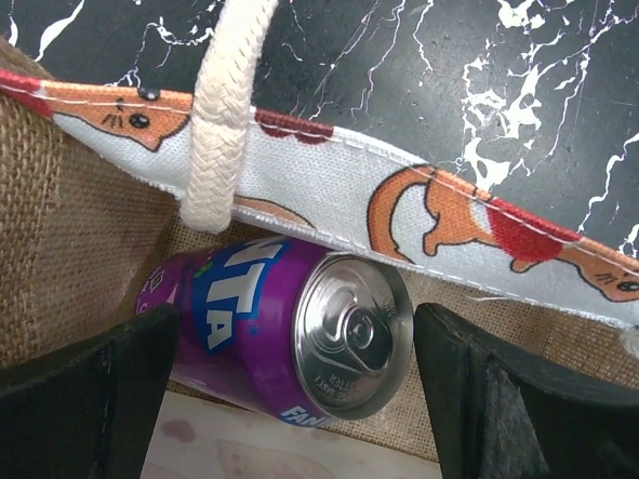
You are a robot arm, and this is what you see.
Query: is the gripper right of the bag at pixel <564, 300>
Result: Nope
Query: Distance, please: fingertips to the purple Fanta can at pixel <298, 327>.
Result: The purple Fanta can at pixel <298, 327> is 2.9 centimetres away.
